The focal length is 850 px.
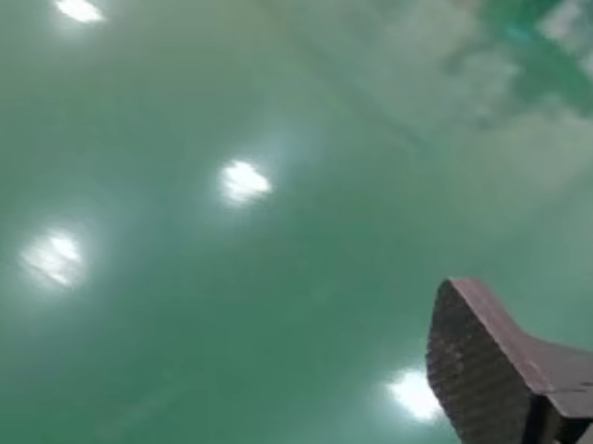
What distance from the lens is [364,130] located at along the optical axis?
338.5cm

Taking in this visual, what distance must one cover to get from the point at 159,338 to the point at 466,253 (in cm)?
155.1

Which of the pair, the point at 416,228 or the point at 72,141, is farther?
the point at 416,228

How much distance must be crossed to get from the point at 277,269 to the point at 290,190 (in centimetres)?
39.8

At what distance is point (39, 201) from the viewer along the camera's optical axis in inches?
78.84

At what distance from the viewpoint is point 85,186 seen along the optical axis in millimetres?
2157

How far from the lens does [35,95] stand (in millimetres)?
2266

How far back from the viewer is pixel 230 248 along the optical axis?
2373mm

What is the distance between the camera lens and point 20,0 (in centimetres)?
251.4

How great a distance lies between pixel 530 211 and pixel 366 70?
0.900 meters

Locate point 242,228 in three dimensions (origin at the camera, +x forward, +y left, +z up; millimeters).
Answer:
(2464, 165, -20)

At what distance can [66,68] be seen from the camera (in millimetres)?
2443

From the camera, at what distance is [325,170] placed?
2.988 m

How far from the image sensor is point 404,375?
2.498 meters

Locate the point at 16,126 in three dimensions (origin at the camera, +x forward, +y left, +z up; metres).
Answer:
(2.137, 0.736, 0.255)

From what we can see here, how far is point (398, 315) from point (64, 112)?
46.37 inches

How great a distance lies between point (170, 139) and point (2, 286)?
35.58 inches

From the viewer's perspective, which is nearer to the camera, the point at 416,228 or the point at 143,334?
the point at 143,334

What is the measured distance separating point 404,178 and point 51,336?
184.4cm

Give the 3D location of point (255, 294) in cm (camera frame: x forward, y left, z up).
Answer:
(230.3, 11.8, -19.6)
